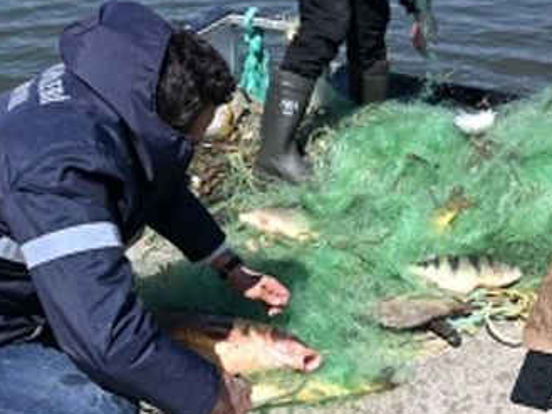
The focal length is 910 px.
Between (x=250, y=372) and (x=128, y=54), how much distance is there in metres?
1.52

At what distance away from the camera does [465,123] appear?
5.11m

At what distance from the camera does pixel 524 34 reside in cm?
997

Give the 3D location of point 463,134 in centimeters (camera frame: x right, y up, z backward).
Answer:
(103, 39, -508)

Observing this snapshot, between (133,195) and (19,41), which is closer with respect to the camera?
(133,195)

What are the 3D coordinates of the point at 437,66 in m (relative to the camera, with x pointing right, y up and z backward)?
(1.50, 1.32, -8.69)

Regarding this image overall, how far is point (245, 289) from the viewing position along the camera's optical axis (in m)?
3.58

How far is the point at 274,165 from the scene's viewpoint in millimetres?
5035

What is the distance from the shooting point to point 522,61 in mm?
9414

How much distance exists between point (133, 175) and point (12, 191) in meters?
0.34

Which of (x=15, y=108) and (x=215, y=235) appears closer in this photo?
(x=15, y=108)

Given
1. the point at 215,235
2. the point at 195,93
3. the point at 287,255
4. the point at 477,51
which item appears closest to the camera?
the point at 195,93

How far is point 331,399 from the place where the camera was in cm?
349

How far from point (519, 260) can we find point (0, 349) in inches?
93.3

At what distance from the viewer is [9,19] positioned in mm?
10328

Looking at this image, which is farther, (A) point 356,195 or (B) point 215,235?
(A) point 356,195

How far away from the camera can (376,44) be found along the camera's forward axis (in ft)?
18.3

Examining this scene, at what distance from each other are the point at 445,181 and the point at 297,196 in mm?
751

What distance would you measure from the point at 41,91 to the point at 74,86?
0.38 ft

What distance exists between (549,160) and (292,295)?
167cm

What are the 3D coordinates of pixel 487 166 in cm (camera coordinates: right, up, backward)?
(106, 20, -466)

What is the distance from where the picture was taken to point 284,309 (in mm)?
3742

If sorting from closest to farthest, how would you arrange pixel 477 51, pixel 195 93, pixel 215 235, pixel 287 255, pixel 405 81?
pixel 195 93 → pixel 215 235 → pixel 287 255 → pixel 405 81 → pixel 477 51
